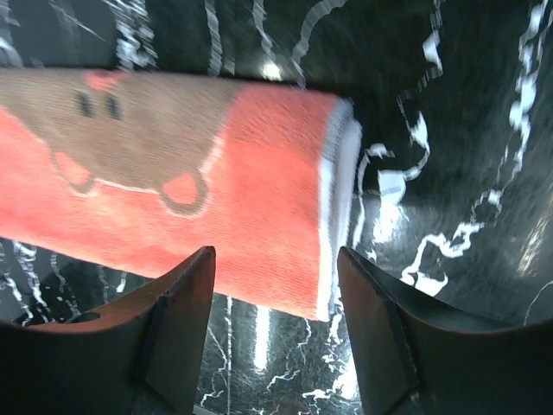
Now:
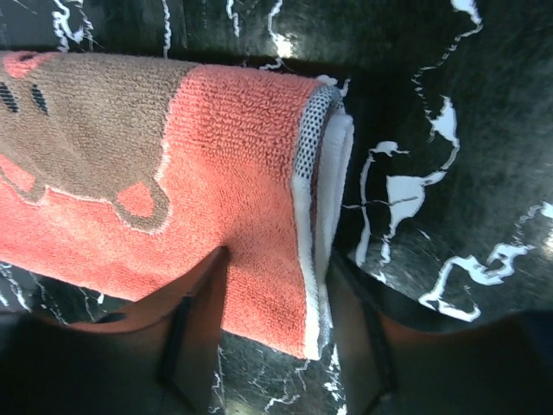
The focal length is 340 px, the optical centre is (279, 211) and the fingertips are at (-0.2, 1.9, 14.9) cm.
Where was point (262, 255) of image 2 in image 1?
[286, 232]
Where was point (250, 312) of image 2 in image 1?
[271, 283]
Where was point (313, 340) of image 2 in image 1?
[324, 303]
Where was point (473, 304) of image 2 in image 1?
[444, 274]
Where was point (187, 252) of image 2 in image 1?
[219, 233]
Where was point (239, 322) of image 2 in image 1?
[261, 294]
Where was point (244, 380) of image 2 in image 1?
[249, 360]
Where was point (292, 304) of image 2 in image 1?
[309, 273]
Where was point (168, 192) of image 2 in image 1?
[211, 182]
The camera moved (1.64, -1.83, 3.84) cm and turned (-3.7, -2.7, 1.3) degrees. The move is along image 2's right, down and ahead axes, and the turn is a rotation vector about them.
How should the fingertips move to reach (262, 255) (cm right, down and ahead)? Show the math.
In image 1: (286, 232)
Lens distortion: small
With the camera's turn undone = (286, 232) rotated by (3.7, 2.7, -1.3) degrees = (302, 210)
Parallax in y = 210 − 255 = -45 px
Pixels from centre = 210 − 211 = -1 px
Depth = (focal length × move down − pixels from centre × move ahead) ÷ parallax = (340 × (-1.83) − (-1) × 3.84) ÷ (-45) = (-622.2 − (-3.84)) ÷ (-45) = -618.36 ÷ (-45) = 13.7 cm
Right of the camera = (x − centre x) × depth ÷ focal length = (262 − 279) × 13.7 ÷ 340 = -0.7 cm
Down from the camera = (y − centre y) × depth ÷ focal length = (255 − 211) × 13.7 ÷ 340 = 1.8 cm
From the fingertips = (right, down, depth) − fingertips = (-0.7, 1.8, 13.7) − (-0.2, 1.9, 14.9) = (-0.5, -0.1, -1.2) cm
If I closed now, would that point be between the fingertips? maybe
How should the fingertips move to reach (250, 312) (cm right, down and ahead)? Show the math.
In image 1: (271, 283)
Lens distortion: small
With the camera's turn undone = (271, 283) rotated by (3.7, 2.7, -1.3) degrees = (288, 260)
Parallax in y = 260 − 312 = -52 px
Pixels from centre = 260 − 211 = 49 px
Depth = (focal length × move down − pixels from centre × move ahead) ÷ parallax = (340 × (-1.83) − 49 × 3.84) ÷ (-52) = (-622.2 − 188.16) ÷ (-52) = -810.36 ÷ (-52) = 15.6 cm
Right of the camera = (x − centre x) × depth ÷ focal length = (250 − 279) × 15.6 ÷ 340 = -1.3 cm
Down from the camera = (y − centre y) × depth ÷ focal length = (312 − 211) × 15.6 ÷ 340 = 4.6 cm
From the fingertips = (right, down, depth) − fingertips = (-1.3, 4.6, 15.6) − (-0.2, 1.9, 14.9) = (-1.1, 2.7, 0.7) cm
If I closed now, would that point be between the fingertips? no
